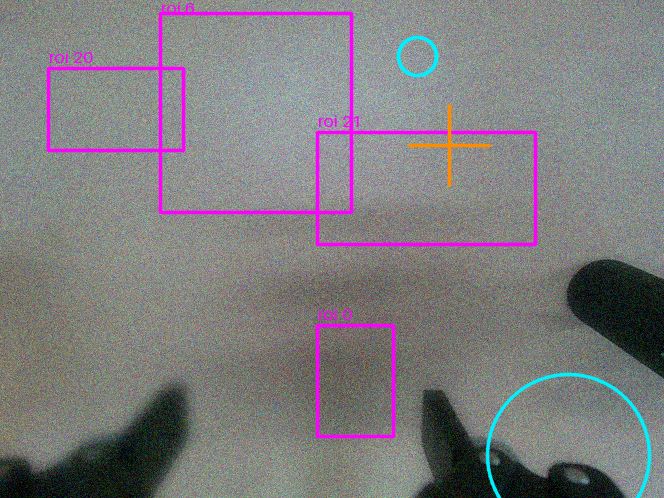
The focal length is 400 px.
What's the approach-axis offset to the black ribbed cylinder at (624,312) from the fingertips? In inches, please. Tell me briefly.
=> Approximately 11.0 inches.
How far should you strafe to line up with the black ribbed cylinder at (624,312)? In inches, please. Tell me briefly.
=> Best guess: 13.4 inches right.
